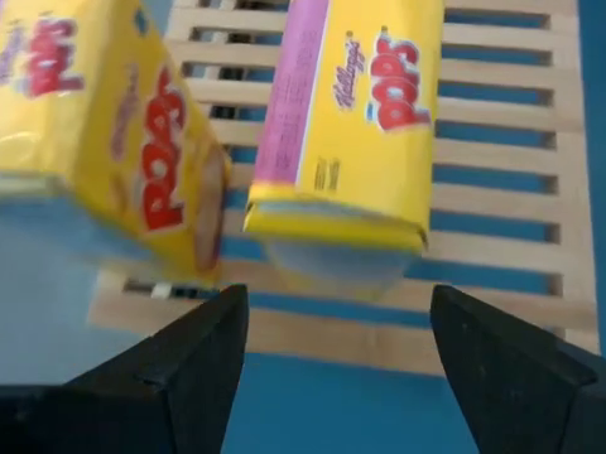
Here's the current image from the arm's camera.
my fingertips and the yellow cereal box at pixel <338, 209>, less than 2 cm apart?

no

